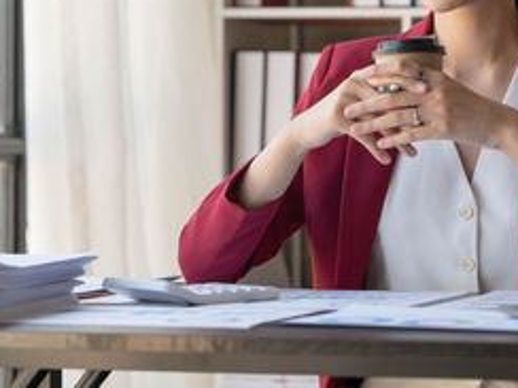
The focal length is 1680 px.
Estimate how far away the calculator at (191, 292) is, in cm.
175.8
